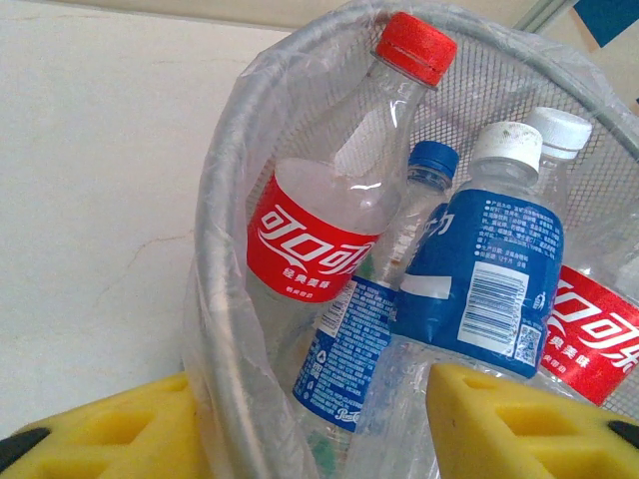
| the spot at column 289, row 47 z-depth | 132 millimetres. |
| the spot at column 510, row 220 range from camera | 164 millimetres. |
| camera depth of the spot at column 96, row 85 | 404 millimetres. |
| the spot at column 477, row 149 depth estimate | 188 millimetres. |
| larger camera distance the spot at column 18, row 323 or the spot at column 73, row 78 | The spot at column 73, row 78. |
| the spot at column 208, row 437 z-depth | 81 millimetres. |
